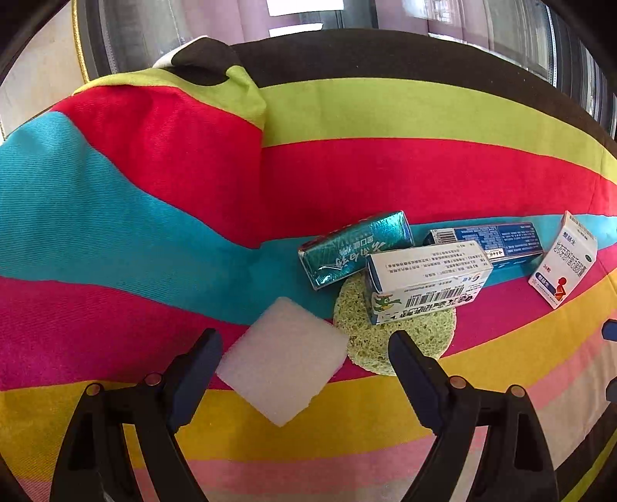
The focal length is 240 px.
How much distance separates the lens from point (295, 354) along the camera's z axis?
9.4cm

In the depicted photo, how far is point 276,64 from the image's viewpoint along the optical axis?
102 millimetres

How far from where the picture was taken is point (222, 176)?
112mm

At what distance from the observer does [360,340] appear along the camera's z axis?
0.121 metres

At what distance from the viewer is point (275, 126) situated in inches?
5.05

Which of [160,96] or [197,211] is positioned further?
[197,211]

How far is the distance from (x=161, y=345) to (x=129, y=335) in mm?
20

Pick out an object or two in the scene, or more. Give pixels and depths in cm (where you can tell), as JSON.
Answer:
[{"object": "long blue box", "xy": [497, 241], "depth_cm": 13.6}, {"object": "white foam block", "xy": [284, 357], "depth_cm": 9.4}, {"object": "white medicine box", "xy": [562, 261]}, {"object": "white barcode box", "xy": [423, 282], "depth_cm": 10.2}, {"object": "round green sponge", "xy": [370, 342], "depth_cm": 11.9}, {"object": "shiny teal packet", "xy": [354, 249], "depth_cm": 12.9}]

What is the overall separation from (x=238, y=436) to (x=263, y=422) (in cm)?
1.7

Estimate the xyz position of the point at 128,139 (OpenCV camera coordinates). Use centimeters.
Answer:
(-8.0, -5.8, 7.4)

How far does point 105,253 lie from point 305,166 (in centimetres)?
12.2

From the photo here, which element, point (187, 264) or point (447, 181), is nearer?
point (187, 264)

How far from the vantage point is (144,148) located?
0.080 m

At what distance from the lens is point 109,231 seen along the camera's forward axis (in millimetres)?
74

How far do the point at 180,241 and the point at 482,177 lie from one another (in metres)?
0.211

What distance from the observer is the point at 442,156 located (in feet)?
0.433

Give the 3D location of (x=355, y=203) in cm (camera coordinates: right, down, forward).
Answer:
(3.4, -4.2, 15.4)

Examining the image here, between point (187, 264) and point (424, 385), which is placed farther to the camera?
point (187, 264)
